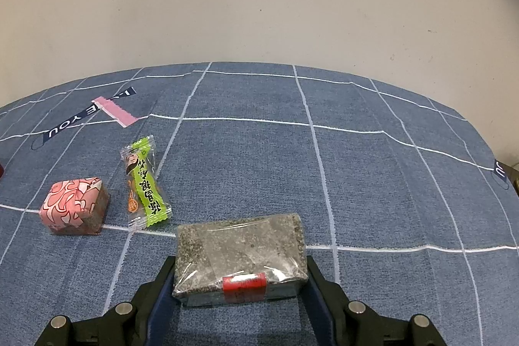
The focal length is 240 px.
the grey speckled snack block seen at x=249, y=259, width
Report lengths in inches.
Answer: ~1.5in
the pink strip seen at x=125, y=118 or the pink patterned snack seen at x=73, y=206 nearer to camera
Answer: the pink patterned snack
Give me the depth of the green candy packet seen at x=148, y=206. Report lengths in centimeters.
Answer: ~14.2cm
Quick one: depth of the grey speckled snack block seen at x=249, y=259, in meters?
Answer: ~0.100m
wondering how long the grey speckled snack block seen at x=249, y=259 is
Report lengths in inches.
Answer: ~2.3in
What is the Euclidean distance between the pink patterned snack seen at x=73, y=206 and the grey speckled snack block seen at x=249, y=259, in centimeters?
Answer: ~11.2cm
